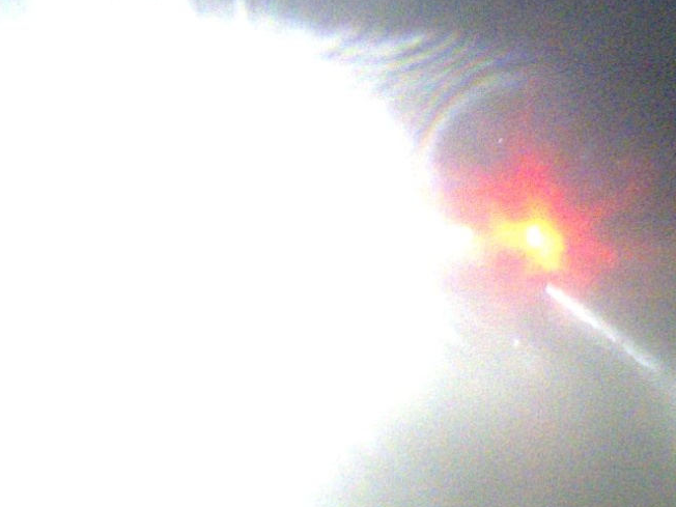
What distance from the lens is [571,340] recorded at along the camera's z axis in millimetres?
27244

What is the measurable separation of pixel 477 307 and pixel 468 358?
0.40 metres

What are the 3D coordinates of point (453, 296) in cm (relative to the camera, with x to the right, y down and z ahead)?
(89, 32, 2730)

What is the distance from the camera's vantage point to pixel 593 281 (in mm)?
27341

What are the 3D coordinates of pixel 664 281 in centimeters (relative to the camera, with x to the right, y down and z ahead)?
(251, 22, 2728)

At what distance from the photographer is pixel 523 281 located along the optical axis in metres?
27.3

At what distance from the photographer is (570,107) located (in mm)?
27334

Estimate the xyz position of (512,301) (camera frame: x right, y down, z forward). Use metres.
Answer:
(1.35, 0.37, 27.38)

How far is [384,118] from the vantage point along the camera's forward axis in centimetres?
2735

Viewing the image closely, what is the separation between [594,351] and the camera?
27353mm

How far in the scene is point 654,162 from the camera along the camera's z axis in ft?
89.6

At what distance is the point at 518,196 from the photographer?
27.3 meters

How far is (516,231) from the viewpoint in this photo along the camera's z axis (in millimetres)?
27368
